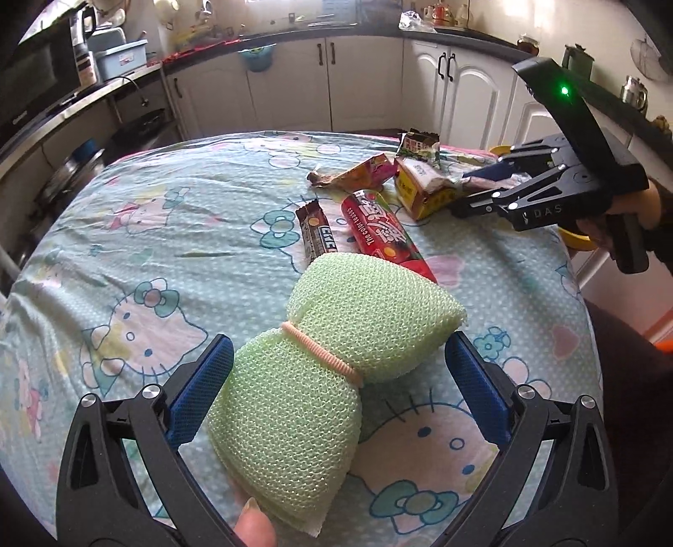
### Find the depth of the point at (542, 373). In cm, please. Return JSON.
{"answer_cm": 11.7}

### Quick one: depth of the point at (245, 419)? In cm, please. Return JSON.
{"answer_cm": 8.6}

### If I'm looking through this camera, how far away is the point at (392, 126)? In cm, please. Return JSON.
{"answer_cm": 137.4}

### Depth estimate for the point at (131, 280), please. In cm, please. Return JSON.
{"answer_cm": 17.4}

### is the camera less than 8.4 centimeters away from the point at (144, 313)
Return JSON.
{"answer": false}

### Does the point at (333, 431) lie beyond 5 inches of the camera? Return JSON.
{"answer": false}

